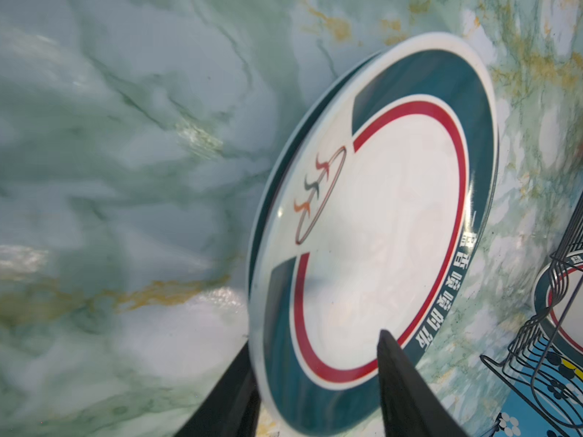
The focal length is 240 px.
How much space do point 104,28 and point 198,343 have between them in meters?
0.112

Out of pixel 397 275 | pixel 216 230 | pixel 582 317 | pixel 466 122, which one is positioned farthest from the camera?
pixel 582 317

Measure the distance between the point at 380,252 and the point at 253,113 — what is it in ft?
0.310

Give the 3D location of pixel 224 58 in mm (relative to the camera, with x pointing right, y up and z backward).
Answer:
(-22, 51, -83)

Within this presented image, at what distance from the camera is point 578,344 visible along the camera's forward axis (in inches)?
13.85

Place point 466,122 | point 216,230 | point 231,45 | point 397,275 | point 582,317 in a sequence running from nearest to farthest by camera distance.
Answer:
point 231,45 → point 216,230 → point 466,122 → point 397,275 → point 582,317

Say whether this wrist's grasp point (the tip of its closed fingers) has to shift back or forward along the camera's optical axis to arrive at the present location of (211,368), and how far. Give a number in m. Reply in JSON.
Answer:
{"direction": "forward", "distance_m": 0.028}

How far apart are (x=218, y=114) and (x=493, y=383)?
67.1cm

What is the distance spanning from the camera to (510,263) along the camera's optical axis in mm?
291

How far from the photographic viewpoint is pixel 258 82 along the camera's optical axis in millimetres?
90

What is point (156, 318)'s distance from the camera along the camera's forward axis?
0.104 meters

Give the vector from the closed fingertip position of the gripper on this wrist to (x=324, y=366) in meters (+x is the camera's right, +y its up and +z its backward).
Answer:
(0.007, -0.025, -0.030)

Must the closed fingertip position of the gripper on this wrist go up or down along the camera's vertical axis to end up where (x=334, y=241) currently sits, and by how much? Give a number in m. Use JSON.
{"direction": "up", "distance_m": 0.036}

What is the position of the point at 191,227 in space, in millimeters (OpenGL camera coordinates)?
(-38, -3, -98)

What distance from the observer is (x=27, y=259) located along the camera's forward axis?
3.17 inches

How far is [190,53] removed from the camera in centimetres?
7.9

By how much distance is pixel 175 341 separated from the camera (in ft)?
0.366

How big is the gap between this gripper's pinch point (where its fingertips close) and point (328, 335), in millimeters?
34

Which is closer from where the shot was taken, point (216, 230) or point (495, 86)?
point (216, 230)

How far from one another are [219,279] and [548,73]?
0.303m

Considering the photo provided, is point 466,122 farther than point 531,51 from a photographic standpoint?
No

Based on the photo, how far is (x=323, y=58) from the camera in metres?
0.097

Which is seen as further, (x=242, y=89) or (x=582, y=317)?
(x=582, y=317)

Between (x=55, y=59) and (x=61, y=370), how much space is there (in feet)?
0.305

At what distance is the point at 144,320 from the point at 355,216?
3.78 inches

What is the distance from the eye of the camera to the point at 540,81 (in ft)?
0.603

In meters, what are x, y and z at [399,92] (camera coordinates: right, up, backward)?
(0.045, 0.049, -0.095)
